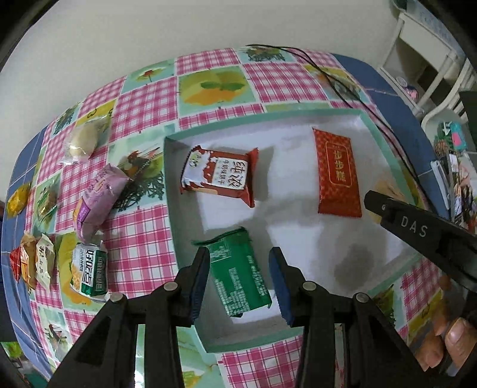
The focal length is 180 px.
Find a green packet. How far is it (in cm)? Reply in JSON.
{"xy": [241, 287], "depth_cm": 14.3}
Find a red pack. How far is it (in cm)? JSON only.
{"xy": [338, 178], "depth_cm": 19.0}
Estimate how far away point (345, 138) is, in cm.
20.8
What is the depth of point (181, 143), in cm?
20.8
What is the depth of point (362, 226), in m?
0.183
